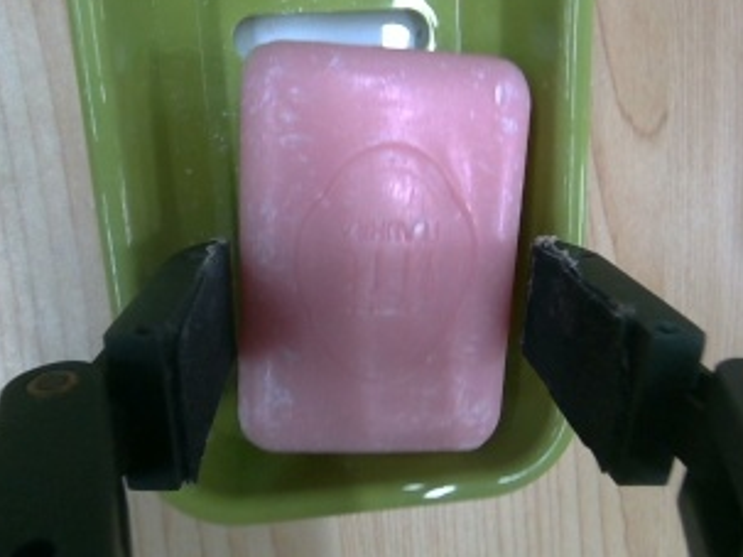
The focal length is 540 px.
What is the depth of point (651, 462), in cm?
6.9
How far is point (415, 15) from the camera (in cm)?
11.3
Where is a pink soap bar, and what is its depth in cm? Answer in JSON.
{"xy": [383, 131], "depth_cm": 7.5}
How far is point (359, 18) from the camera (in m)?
0.112
